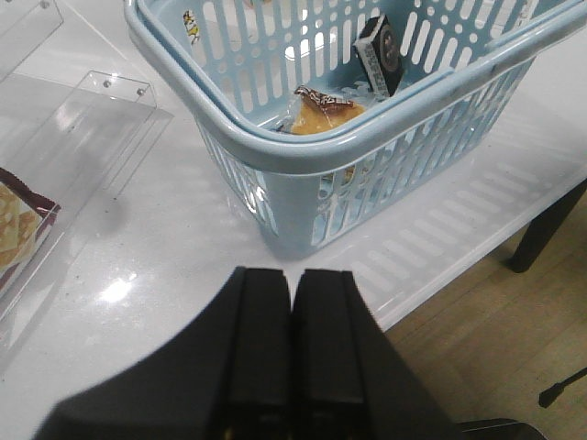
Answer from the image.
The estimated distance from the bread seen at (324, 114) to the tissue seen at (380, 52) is 10.4 cm.
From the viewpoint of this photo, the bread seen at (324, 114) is 43.6 cm away.
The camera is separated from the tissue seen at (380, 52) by 47.7 cm.
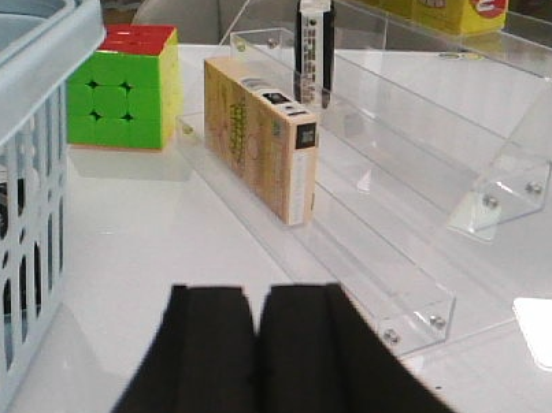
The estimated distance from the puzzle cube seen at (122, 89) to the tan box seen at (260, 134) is 14.5 cm.
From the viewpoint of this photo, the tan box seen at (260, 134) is 50.9 cm away.
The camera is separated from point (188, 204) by 52.8 cm.
